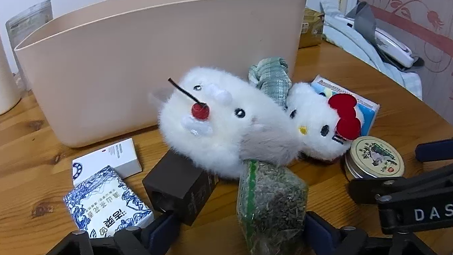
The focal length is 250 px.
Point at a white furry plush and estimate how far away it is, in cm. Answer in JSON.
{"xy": [261, 132], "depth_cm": 14.5}
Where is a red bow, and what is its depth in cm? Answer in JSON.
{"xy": [348, 126], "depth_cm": 16.7}
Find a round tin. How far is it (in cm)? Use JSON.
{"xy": [370, 156], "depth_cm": 18.1}
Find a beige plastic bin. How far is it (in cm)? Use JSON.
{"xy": [95, 66], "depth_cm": 15.9}
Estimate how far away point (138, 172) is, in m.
0.195
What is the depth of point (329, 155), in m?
0.176
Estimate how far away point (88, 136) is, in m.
0.203
